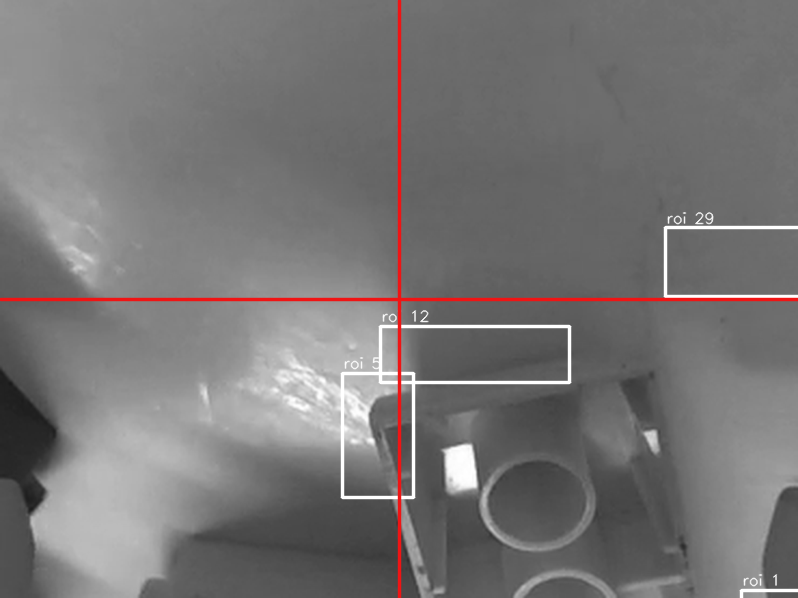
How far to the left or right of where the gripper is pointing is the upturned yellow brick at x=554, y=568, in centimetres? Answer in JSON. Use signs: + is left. {"left_cm": -1.8}
